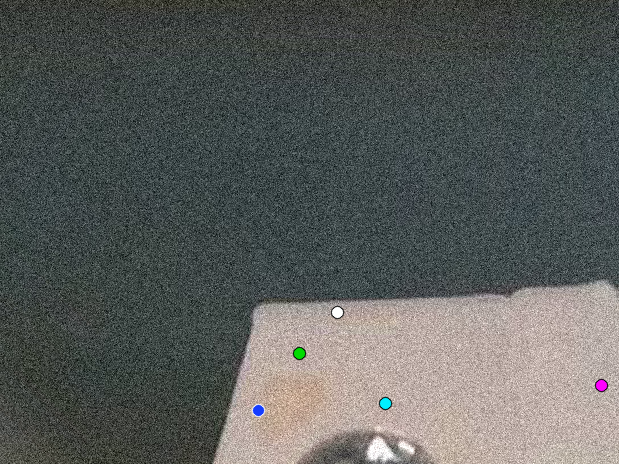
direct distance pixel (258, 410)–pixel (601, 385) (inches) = 1.0
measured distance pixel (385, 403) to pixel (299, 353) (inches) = 0.4
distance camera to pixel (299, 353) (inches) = 3.0
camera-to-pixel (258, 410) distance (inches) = 2.8
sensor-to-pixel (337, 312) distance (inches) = 3.1
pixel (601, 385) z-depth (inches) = 2.7
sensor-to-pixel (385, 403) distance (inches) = 2.7
